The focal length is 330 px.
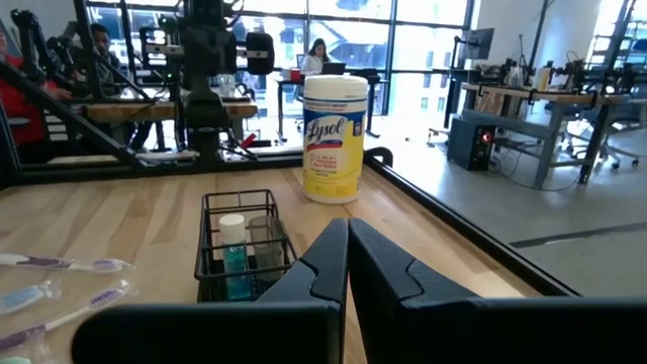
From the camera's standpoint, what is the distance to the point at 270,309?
3.3 cm

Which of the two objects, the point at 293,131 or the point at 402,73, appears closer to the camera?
the point at 293,131

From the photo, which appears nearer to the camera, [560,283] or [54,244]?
[560,283]

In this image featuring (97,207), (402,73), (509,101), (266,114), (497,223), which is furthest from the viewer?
(402,73)

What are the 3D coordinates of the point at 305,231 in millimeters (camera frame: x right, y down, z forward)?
(-23, 77, 484)

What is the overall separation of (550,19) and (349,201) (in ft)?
13.631

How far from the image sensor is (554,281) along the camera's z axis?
360 mm

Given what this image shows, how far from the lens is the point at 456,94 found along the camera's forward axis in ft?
13.182

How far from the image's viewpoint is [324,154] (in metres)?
0.536

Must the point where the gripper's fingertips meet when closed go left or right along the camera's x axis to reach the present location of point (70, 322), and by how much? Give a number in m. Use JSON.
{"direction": "left", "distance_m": 0.247}

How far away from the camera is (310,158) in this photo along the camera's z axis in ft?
1.821

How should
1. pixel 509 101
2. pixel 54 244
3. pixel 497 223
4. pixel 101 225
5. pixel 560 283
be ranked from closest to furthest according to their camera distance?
1. pixel 560 283
2. pixel 54 244
3. pixel 101 225
4. pixel 497 223
5. pixel 509 101

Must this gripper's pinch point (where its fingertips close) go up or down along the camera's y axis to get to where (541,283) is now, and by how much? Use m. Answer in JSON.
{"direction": "down", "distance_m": 0.101}

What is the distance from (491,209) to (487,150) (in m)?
0.976

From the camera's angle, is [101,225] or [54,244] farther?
[101,225]

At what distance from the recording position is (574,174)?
10.253ft

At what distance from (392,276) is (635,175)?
4.300 meters

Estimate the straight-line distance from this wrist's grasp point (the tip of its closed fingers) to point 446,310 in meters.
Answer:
0.064

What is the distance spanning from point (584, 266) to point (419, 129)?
8.740ft

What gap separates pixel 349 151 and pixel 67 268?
0.406m

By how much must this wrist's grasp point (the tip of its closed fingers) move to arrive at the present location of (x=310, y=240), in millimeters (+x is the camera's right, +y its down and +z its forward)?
(-25, 68, 351)

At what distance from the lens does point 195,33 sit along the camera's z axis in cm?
46.3

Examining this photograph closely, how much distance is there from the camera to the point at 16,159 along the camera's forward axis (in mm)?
595

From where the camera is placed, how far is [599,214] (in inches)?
92.61

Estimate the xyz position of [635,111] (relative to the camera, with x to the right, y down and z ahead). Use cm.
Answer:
(292.8, -62.0, 302.4)

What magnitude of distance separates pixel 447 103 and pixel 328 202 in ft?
13.058

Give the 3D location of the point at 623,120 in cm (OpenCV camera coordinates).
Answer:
(275.6, -52.4, 295.8)
